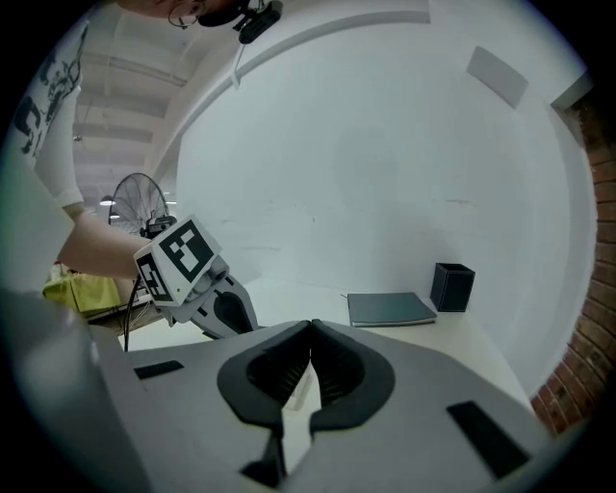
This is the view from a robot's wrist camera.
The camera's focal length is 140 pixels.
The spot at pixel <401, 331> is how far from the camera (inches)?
around 11.0in
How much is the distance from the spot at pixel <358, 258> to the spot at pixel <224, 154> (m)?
around 0.987m
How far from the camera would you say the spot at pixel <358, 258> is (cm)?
around 49.2cm
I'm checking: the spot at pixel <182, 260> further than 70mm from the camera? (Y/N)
Y
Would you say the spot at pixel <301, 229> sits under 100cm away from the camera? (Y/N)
Y
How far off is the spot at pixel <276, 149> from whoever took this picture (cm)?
around 58.3cm
